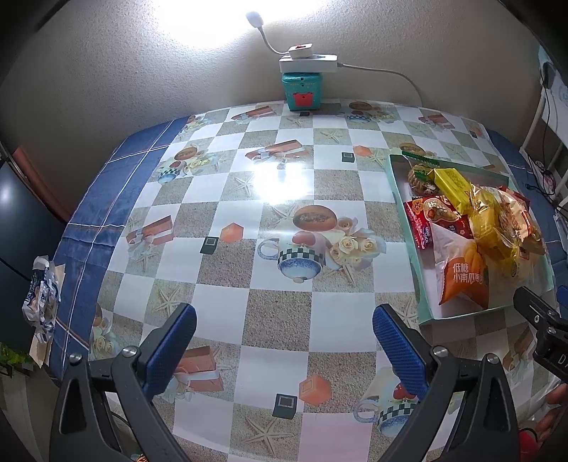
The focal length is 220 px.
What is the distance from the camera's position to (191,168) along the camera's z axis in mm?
355

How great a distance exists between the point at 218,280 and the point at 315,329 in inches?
4.74

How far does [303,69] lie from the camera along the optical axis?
13.17 inches

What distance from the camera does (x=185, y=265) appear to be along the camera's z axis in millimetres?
254

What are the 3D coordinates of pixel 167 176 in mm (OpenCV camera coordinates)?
(-217, -127, 355)

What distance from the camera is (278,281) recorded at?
23.1 cm

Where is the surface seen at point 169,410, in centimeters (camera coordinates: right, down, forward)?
(-12.4, 18.1, 16.1)

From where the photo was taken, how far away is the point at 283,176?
12.19 inches

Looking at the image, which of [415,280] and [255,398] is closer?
[255,398]

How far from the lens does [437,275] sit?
194 millimetres

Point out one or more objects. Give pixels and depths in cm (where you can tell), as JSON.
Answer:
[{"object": "box", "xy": [412, 263], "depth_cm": 21.2}, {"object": "teal tin", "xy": [302, 91], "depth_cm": 36.7}, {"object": "pumpkin-bread packet", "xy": [462, 277], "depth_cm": 15.5}, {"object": "crumpled blue-and-white wrapper", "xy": [41, 299]}]

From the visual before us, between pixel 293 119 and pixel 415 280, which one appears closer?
pixel 415 280

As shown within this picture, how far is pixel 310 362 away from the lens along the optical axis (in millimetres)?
184

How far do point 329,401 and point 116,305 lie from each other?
0.968 ft

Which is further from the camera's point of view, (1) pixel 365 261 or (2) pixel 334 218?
(2) pixel 334 218

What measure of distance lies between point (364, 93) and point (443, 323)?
505 millimetres

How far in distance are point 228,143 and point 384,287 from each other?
1.181 feet

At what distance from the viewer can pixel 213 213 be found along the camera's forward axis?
291 millimetres
